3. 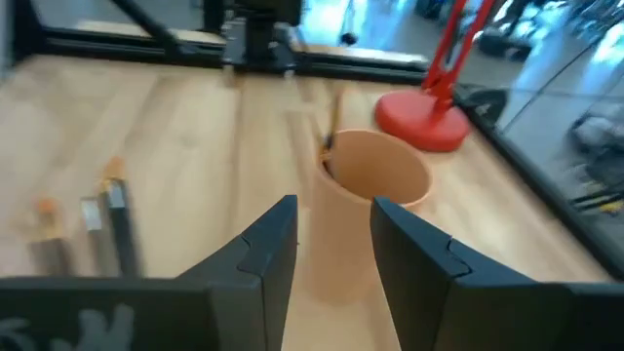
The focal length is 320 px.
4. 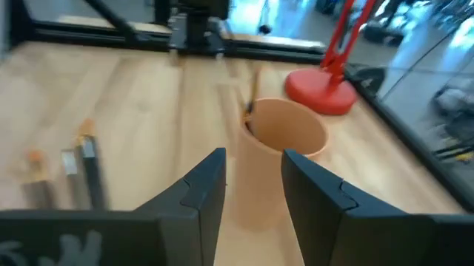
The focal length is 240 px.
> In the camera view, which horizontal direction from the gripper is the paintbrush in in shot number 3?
left
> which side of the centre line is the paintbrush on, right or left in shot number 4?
left
